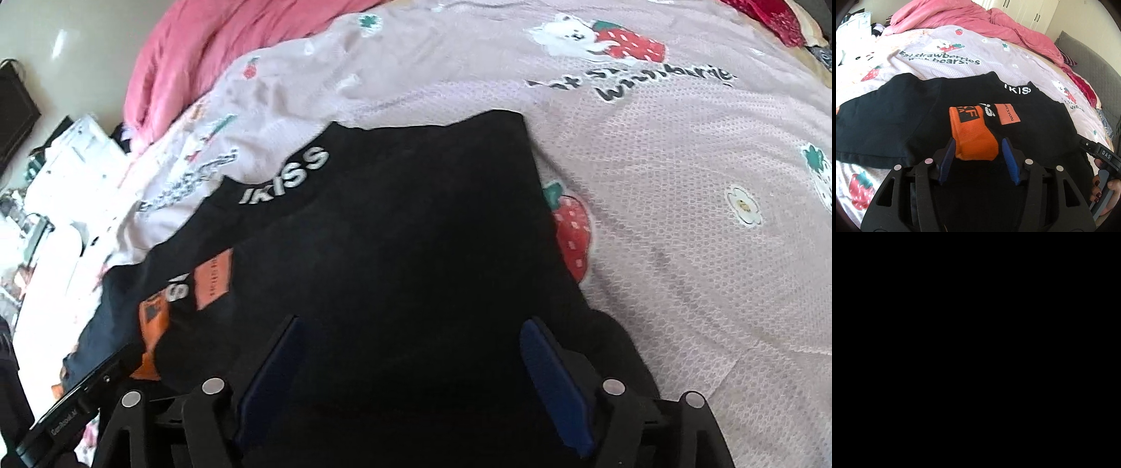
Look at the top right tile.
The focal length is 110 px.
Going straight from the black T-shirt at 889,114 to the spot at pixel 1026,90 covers 11.8 inches.
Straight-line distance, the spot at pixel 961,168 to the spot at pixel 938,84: 5.9 inches.
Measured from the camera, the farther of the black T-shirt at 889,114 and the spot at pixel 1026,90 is the spot at pixel 1026,90.
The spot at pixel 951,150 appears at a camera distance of 3.7 inches.
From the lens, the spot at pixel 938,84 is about 7.4 inches away.
